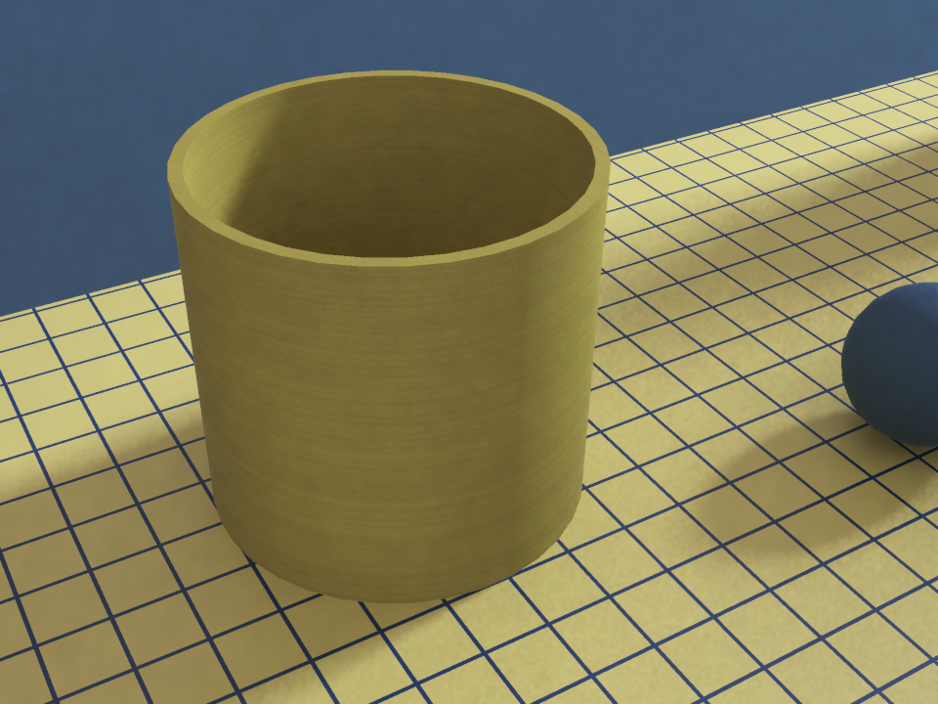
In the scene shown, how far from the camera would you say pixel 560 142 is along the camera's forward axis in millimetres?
262

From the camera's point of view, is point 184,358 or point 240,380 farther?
point 184,358

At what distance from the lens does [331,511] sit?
240 mm

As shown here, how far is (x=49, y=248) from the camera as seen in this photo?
27.78 inches

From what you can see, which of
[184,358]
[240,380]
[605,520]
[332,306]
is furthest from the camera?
[184,358]

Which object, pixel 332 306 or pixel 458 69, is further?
pixel 458 69

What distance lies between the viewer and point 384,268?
8.10 inches

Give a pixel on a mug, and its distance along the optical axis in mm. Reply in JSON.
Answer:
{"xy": [392, 362], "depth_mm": 217}

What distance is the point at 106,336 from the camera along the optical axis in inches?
13.08

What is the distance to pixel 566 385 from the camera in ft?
0.797

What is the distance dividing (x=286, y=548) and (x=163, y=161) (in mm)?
509

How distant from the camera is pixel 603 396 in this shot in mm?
313

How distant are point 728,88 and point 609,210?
1.884ft

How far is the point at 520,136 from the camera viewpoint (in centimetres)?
27.2

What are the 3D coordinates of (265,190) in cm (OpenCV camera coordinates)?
(-4.7, -3.7, 27.6)

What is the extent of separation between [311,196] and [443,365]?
3.31 inches

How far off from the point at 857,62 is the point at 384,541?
0.863 metres

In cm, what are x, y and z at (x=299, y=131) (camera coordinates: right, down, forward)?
(-3.9, -5.0, 27.5)
